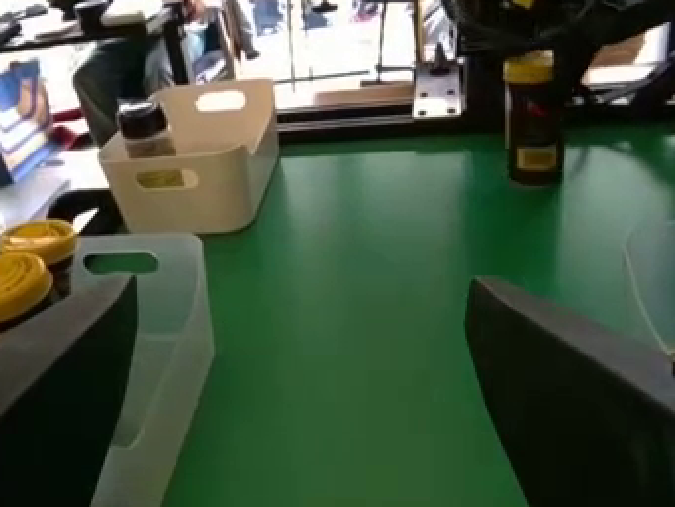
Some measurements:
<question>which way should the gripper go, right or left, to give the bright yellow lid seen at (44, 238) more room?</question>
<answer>Right</answer>
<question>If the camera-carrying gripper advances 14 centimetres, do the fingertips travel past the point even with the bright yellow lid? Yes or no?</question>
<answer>No</answer>
